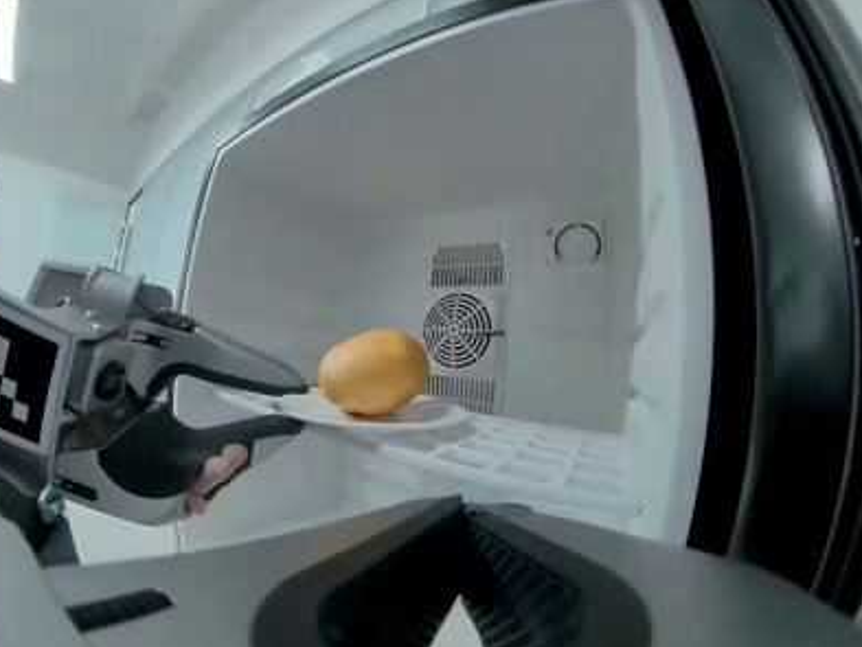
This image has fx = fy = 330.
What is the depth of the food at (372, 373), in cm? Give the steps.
Actual size ≈ 7.2 cm
Opposite edges: (321, 373), (426, 373)
Size in pixels = 426 − 321 = 105 px
Distance = focal length × actual size ÷ size in pixels = 330 × 7.2 ÷ 105 = 22.6 cm
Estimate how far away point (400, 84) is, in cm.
18.0
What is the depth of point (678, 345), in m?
0.094
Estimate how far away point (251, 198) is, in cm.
29.0
